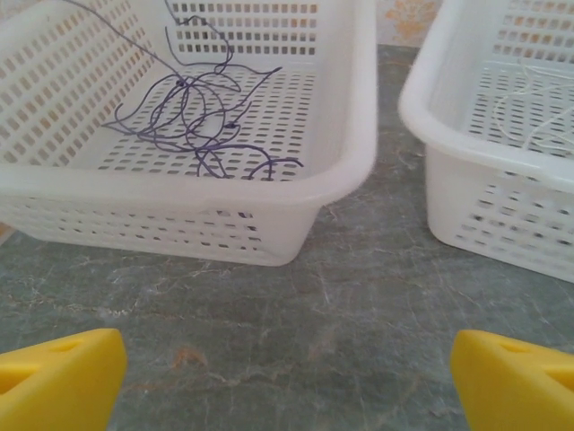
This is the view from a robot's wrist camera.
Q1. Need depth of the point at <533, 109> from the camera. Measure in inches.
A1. Roughly 12.9 in

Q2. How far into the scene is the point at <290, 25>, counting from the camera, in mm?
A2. Roughly 388 mm

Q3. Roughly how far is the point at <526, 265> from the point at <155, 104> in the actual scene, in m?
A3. Roughly 0.343 m

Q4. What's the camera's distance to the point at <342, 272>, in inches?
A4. Roughly 8.9 in

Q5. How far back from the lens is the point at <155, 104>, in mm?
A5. Roughly 356 mm

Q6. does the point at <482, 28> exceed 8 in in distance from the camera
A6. Yes

